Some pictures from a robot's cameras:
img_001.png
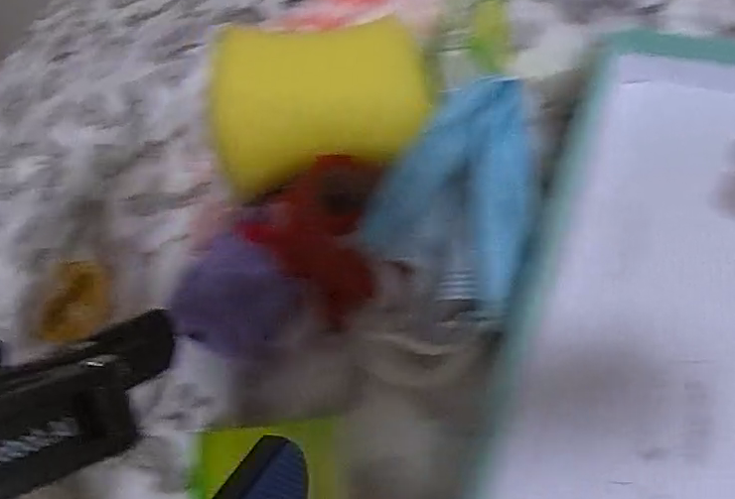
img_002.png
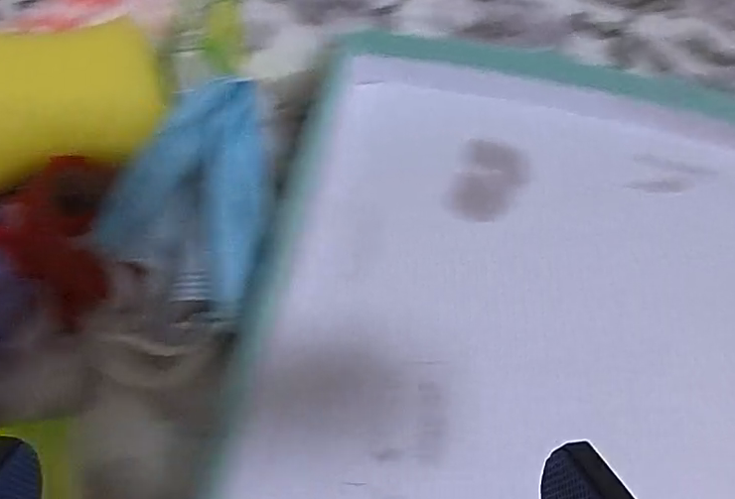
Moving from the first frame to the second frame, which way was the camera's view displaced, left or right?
Right
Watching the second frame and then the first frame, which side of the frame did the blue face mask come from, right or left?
Left
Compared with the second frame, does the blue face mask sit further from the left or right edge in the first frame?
Left
